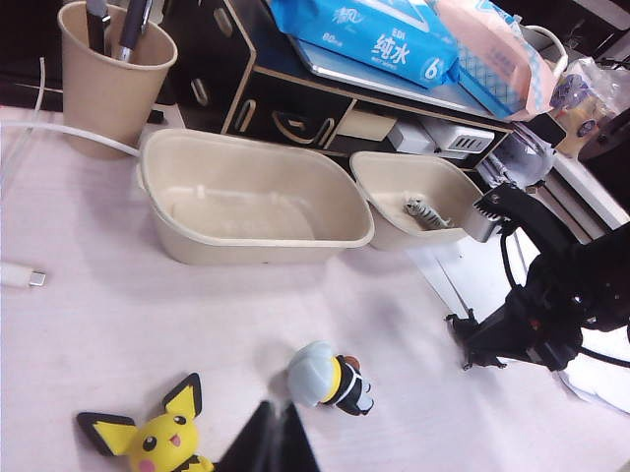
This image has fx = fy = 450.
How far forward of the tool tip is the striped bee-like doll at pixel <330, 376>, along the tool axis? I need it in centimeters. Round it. 13 cm
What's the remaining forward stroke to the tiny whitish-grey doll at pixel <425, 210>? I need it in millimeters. 393 mm
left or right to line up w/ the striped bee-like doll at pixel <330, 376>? Right
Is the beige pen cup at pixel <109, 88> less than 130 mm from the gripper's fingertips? Nope
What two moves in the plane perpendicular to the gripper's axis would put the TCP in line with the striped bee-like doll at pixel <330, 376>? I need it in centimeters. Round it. Right 1 cm; down 13 cm
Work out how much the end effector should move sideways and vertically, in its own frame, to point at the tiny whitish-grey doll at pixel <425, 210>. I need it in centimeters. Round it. Right 12 cm; down 14 cm
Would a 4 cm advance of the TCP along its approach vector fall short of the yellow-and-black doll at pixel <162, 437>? Yep
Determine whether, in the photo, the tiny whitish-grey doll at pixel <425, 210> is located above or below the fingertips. Above
